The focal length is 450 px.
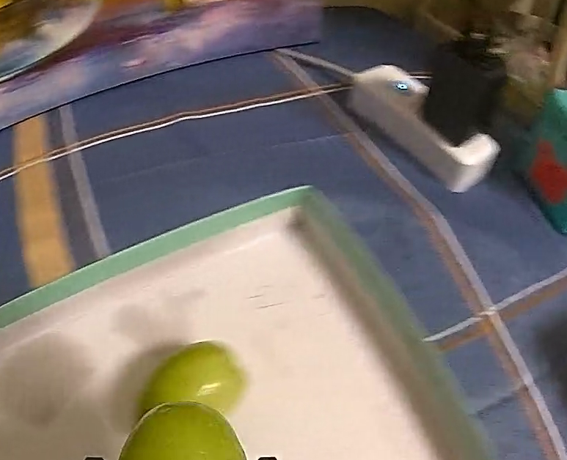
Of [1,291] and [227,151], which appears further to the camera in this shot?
[227,151]

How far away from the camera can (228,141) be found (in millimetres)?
317

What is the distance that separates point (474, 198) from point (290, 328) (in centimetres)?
17.5

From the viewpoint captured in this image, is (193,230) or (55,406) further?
(193,230)

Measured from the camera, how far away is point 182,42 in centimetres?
37.0

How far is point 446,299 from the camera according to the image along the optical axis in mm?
247

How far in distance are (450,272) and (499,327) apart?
0.144 ft

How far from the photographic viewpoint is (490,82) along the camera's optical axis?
0.824 ft

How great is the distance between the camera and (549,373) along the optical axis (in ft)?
0.74

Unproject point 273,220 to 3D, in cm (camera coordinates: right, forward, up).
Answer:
(-0.6, 25.8, 0.5)

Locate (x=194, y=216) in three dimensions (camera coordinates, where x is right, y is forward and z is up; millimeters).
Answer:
(-52, 266, 9)

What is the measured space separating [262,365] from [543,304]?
187mm

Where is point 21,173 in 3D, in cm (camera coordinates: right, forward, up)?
(-18.6, 29.1, 5.2)

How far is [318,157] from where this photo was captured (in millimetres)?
313

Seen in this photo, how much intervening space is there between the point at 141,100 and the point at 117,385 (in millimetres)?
241

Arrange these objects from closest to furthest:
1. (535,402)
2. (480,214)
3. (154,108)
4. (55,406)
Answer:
(55,406) → (535,402) → (480,214) → (154,108)

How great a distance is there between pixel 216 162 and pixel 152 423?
219 millimetres

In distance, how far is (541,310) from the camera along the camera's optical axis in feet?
0.83

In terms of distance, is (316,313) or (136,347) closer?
(136,347)

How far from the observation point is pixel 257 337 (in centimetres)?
22.3

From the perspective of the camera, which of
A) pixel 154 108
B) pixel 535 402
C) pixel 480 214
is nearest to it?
pixel 535 402

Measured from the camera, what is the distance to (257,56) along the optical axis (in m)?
0.40

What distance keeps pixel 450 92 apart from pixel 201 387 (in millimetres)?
239
